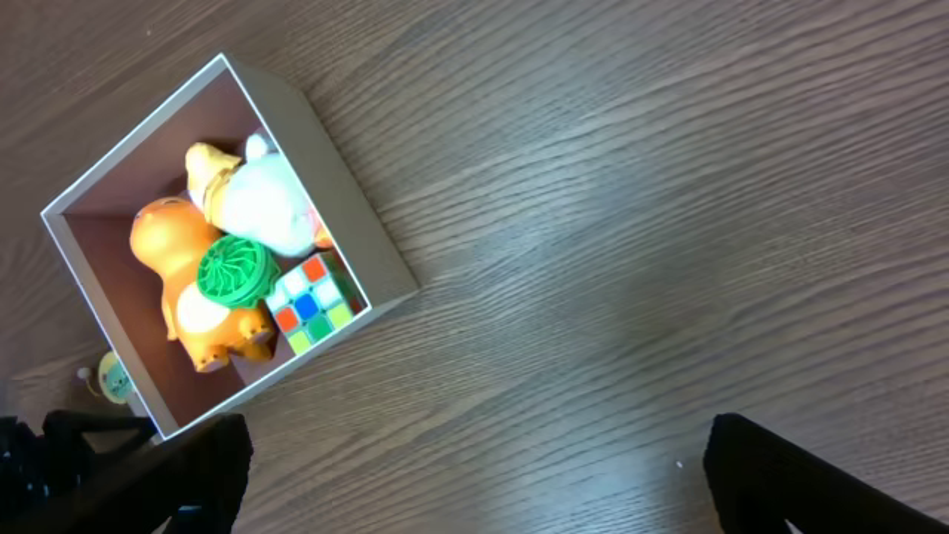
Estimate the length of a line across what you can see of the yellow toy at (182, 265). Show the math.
Real size ≈ 13.0 cm
Endpoints: (148, 205), (233, 354)
Size in pixels = √((233 − 148)² + (354 − 205)²) = 172 px
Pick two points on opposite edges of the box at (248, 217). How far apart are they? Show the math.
Real size ≈ 21.0 cm
Endpoints: (94, 310), (342, 162)
Size in pixels = √((342 − 94)² + (310 − 162)²) = 289 px
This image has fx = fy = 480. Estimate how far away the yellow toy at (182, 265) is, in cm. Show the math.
Distance = focal length × real size ÷ size in pixels = 480 × 13.0 ÷ 172 = 36.3 cm
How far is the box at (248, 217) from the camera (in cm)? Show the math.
Distance = focal length × real size ÷ size in pixels = 480 × 21.0 ÷ 289 = 34.9 cm
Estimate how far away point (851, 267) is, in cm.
31.3
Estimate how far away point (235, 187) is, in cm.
33.0
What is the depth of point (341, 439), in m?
0.41
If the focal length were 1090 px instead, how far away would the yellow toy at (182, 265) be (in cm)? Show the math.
Distance = focal length × real size ÷ size in pixels = 1090 × 13.0 ÷ 172 = 82.4 cm
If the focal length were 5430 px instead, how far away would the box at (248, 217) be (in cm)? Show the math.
Distance = focal length × real size ÷ size in pixels = 5430 × 21.0 ÷ 289 = 394.6 cm
